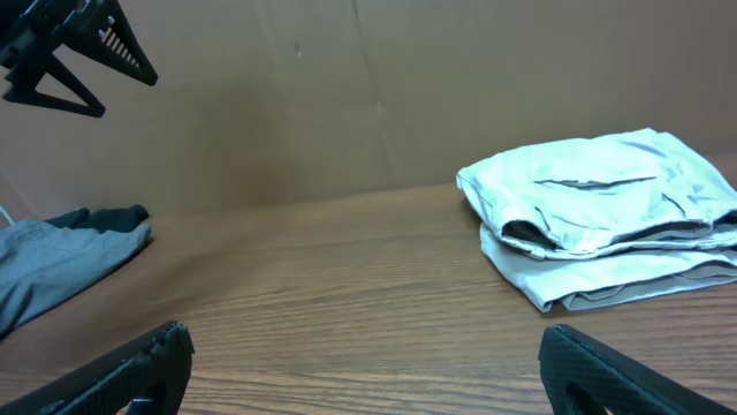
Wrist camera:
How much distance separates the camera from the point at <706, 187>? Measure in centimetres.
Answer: 38.4
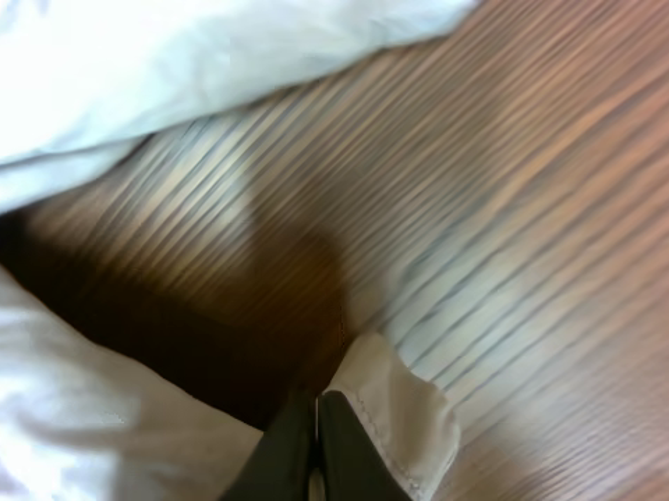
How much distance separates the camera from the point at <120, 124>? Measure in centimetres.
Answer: 14.9
